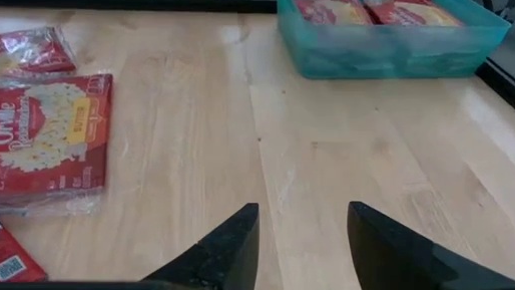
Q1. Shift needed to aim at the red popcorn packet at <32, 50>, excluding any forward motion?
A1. The move is 270 millimeters to the left and 44 millimeters up.

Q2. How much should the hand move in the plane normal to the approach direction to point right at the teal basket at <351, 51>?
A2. The in-plane displacement from the gripper axis to the teal basket at <351, 51> amounts to 74 millimeters to the right and 42 millimeters up.

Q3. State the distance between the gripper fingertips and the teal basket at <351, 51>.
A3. It measures 279 millimeters.

